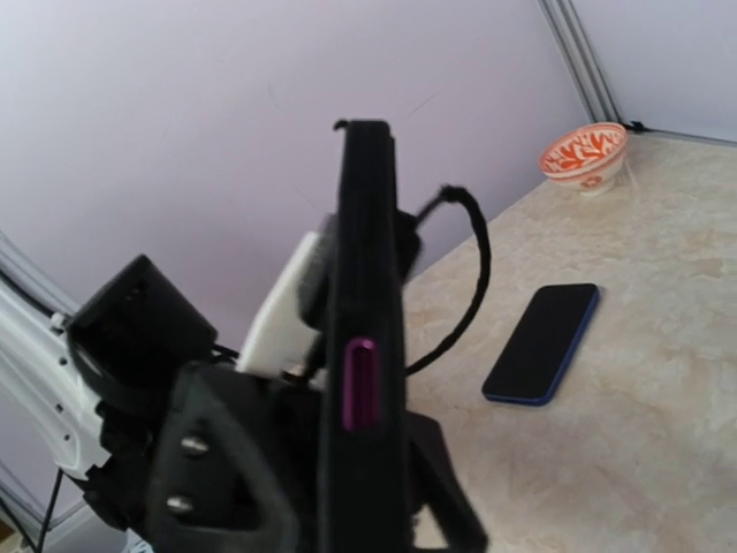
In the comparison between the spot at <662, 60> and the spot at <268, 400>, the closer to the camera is the spot at <268, 400>.
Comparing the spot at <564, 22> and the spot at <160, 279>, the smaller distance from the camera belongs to the spot at <160, 279>.
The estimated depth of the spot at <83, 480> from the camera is 18.4in.
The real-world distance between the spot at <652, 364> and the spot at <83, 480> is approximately 19.3in.
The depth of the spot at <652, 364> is 17.5in.
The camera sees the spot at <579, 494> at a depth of 15.3in.
